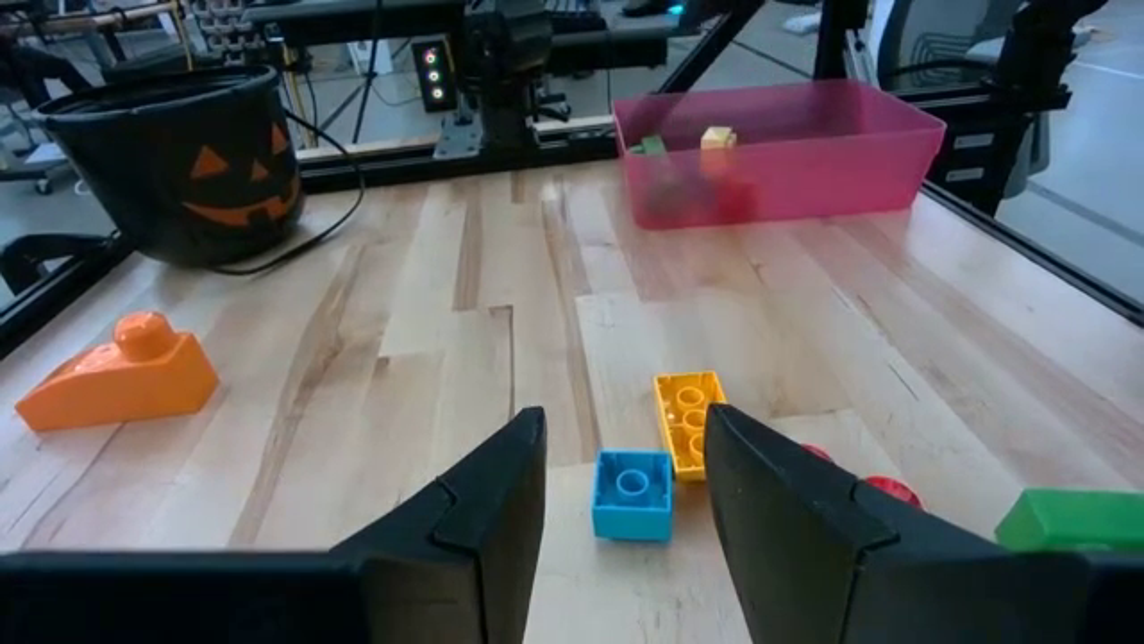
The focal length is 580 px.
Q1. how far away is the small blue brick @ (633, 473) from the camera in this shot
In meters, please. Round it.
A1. 0.24 meters

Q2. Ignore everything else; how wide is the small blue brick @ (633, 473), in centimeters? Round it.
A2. 3 centimeters

